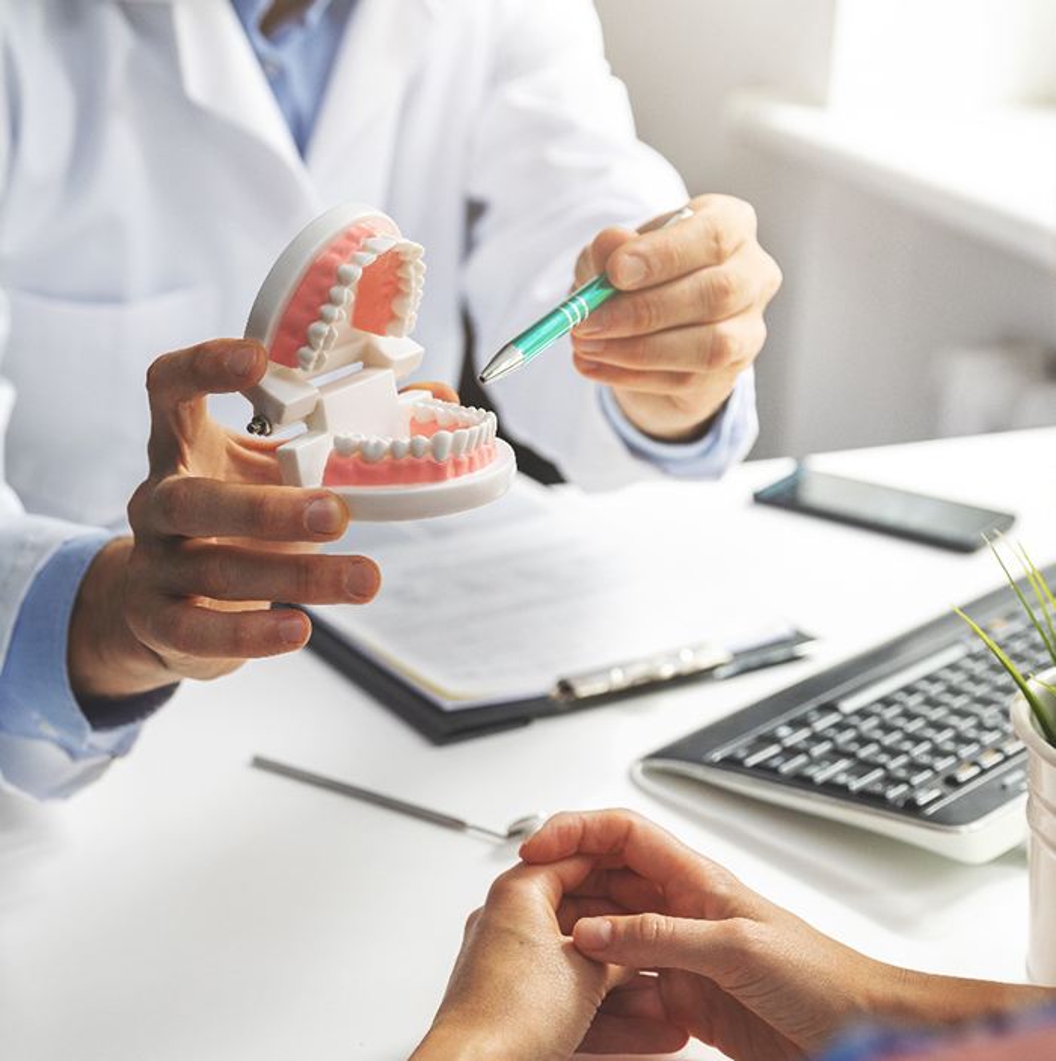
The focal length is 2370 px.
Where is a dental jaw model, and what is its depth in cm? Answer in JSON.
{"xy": [358, 376], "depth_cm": 94.9}
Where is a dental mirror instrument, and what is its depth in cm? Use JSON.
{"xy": [400, 806], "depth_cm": 108.6}
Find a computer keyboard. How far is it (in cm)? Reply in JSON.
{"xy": [889, 737], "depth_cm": 108.7}
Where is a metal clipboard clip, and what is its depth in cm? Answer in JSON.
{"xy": [678, 669], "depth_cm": 119.1}
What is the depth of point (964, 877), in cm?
103.3
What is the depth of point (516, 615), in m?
1.255
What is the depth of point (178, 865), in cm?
104.6
